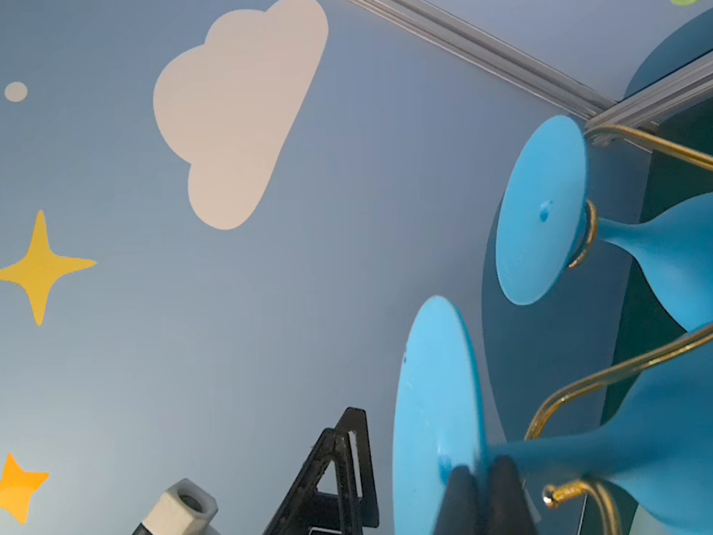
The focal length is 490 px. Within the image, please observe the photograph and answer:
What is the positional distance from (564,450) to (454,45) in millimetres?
655

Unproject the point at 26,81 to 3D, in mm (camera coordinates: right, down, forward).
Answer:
(-358, -202, 638)

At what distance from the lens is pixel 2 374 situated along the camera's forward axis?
0.632 metres

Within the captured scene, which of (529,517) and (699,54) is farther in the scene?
(699,54)

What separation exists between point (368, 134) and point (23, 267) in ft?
1.322

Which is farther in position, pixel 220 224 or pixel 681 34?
pixel 220 224

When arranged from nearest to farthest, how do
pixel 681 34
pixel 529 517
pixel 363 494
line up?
1. pixel 529 517
2. pixel 363 494
3. pixel 681 34

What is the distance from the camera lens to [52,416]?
0.636 meters

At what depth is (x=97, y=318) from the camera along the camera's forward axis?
64.1 centimetres

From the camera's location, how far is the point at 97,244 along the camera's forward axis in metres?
0.642

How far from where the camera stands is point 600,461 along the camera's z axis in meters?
0.112

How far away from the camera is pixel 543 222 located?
0.184m

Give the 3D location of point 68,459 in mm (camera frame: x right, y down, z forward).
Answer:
(-288, 183, 636)

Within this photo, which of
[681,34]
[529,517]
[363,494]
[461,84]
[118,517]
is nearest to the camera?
[529,517]

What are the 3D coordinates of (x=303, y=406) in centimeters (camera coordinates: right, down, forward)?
(-5.4, 15.5, 66.0)

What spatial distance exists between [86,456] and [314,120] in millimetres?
430

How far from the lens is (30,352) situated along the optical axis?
0.635m

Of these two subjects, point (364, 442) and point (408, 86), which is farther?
point (408, 86)

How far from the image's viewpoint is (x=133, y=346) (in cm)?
64.4

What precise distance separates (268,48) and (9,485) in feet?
1.721

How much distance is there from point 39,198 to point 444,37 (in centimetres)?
51.4

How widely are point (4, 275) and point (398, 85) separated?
488 mm

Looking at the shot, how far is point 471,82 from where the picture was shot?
2.249ft
